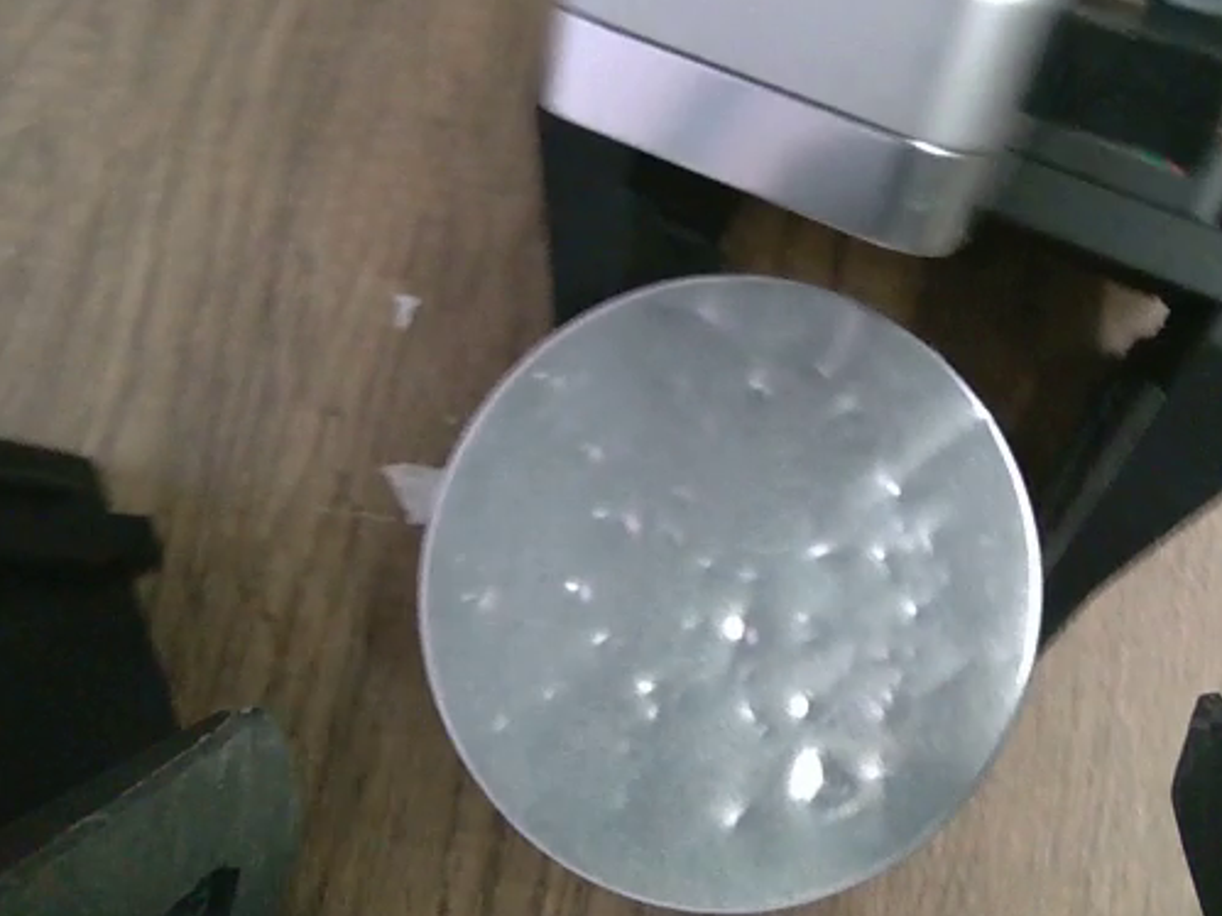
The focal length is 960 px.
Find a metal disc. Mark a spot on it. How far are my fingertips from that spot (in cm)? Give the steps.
Where the fingertips would meet: at (736, 764), depth ≈ 9.5 cm
Metal disc: at (733, 564), depth ≈ 12.6 cm
Forward = object depth - fingertip depth = 12.6 - 9.5 = 3.1 cm
Right of the fingertips ≈ 0.0 cm
Down from the fingertips ≈ -1.5 cm
Total distance = sqrt(forward^2 + right^2 + down^2) = sqrt(3.1^2 + 0.0^2 + (-1.5)^2) = 3.4 cm
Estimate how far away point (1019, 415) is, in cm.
19.3
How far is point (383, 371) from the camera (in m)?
0.210
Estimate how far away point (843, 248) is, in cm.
20.4
